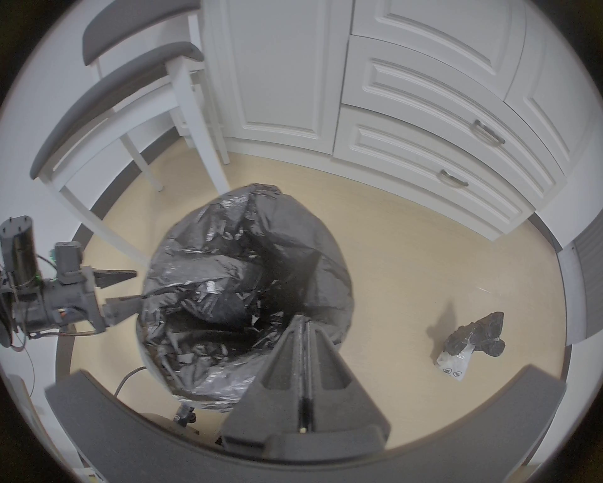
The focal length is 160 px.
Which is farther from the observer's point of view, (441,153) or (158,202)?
(158,202)

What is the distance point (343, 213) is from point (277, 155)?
0.36 metres

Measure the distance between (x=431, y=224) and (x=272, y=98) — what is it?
682 millimetres

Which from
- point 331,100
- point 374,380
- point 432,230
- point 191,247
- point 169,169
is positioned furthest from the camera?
point 169,169

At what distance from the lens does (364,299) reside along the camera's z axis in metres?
0.38

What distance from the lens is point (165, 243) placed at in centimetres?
16.0

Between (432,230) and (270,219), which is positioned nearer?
(270,219)

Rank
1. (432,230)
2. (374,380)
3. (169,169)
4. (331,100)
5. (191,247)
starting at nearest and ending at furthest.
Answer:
(191,247) < (374,380) < (331,100) < (432,230) < (169,169)

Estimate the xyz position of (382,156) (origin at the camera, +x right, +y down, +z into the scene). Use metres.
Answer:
(0.252, -0.267, 0.441)

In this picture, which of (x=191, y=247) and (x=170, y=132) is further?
(x=170, y=132)

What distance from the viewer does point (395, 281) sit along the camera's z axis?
0.40 m

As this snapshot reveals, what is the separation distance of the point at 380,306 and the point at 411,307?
0.09m

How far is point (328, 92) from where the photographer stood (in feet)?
1.11

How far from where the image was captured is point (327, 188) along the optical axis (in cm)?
55.3

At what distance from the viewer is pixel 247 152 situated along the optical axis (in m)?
0.64

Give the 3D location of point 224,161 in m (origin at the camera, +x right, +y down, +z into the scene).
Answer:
(-0.326, -0.339, 0.609)

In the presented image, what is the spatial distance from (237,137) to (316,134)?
0.33m

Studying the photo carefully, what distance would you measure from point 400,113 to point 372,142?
0.397ft

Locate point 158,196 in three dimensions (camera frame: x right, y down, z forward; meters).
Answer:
(-0.609, -0.196, 0.543)

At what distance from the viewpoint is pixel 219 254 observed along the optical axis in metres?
0.18

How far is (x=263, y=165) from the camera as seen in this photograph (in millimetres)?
613

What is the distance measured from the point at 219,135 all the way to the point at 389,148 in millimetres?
591

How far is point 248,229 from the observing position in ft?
0.63
